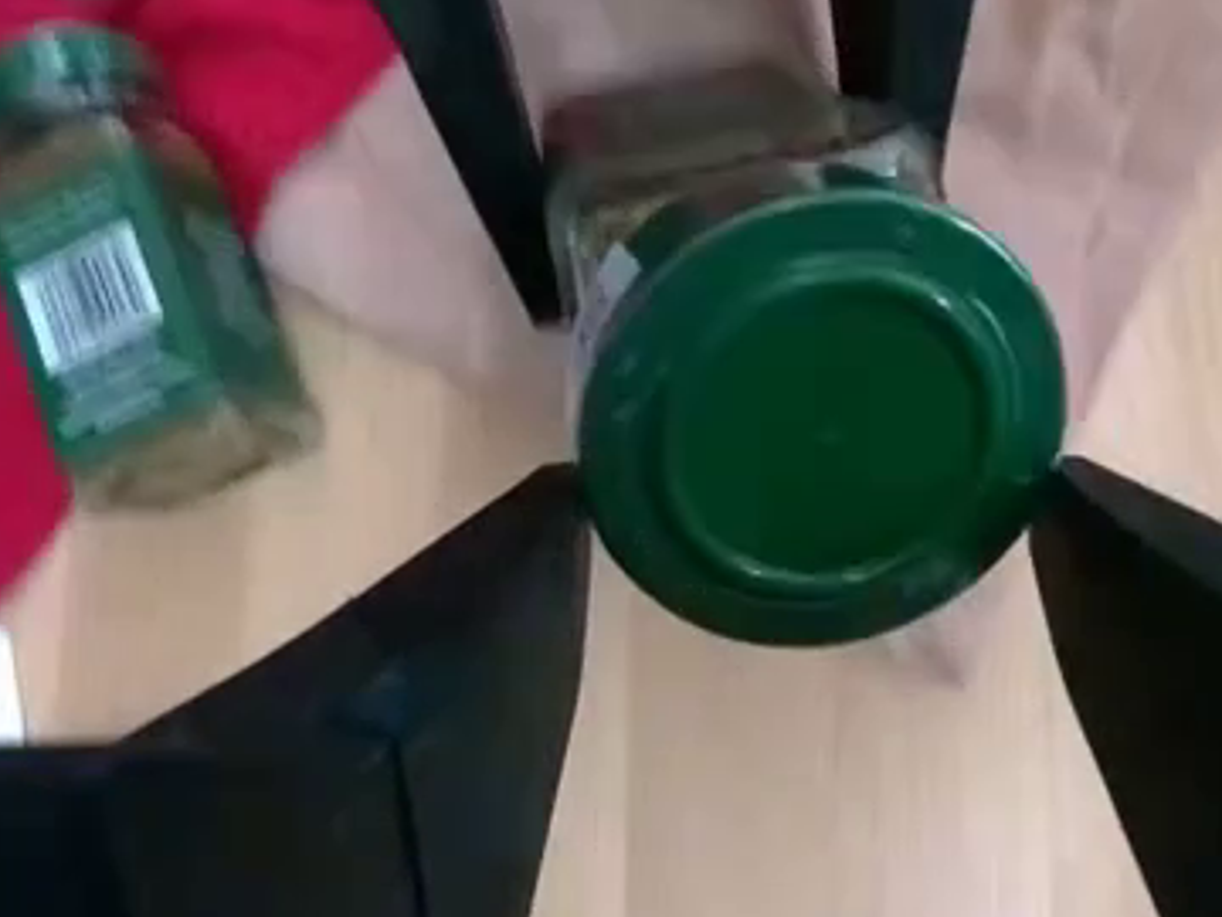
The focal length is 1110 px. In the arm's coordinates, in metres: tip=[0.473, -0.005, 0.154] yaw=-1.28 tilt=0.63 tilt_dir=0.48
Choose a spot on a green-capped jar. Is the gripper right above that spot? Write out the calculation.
Green-capped jar: pixel (816, 344)
Going straight down, the gripper lands at: (819, 515)
Gap right in the image: about 0.001 m
Gap up in the image: about 0.012 m
Image right, in the arm's axes = (cos(yaw), sin(yaw)) = (cos(-1.28), sin(-1.28)) = (0.287, -0.958)
Image up, in the arm's axes = (-sin(yaw), cos(yaw)) = (0.958, 0.287)
Move = gap right * image right + gap up * image up = 0.001 * (0.287, -0.958) + 0.012 * (0.958, 0.287) = (0.012, 0.002) m
New position = tip + move = (0.473, -0.005) + (0.012, 0.002) = (0.485, -0.003) m
Distance to move = sqrt(0.012^2 + 0.002^2) = 0.012 m
Lined up (within 0.02 m)? 0.012 < 0.02, so yes
